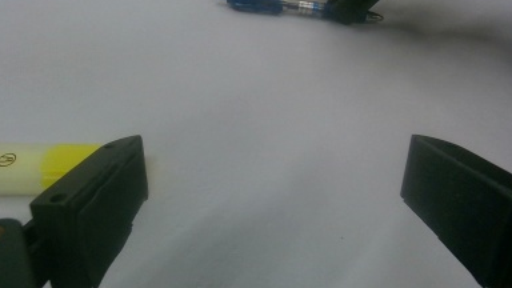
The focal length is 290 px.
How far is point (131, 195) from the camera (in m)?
0.082
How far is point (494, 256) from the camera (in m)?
0.062
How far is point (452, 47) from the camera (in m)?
0.239
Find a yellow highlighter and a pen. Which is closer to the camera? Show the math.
Yellow highlighter: at (7, 168), depth ≈ 12.6 cm
Pen: at (254, 3), depth ≈ 25.1 cm
Depths: 12.6 < 25.1
Answer: yellow highlighter
